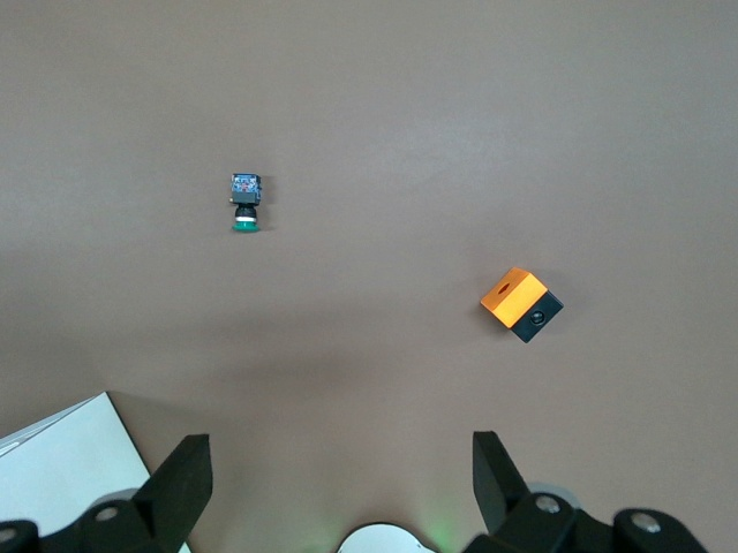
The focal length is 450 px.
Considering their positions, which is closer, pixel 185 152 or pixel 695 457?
pixel 185 152

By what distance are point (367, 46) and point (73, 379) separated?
659mm

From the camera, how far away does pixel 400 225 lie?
642mm

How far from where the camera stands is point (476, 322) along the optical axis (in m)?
0.659

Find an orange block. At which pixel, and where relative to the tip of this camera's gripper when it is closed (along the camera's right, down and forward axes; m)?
(521,304), offset (0.206, -0.025, 0.417)

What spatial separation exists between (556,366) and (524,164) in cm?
30.3

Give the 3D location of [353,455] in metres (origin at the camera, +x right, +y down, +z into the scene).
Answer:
(-0.028, 0.275, 0.690)

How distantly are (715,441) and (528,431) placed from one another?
0.288 meters

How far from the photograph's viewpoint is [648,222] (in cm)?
63.6

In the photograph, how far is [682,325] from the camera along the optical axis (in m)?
0.655

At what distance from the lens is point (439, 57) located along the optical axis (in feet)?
2.000

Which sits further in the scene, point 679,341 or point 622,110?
point 679,341

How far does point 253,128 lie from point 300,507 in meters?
0.583

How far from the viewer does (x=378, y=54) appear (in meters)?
0.610

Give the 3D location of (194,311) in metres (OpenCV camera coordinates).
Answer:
(-0.264, 0.050, 0.662)

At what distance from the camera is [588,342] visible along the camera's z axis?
66.1 centimetres

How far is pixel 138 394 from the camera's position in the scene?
680mm
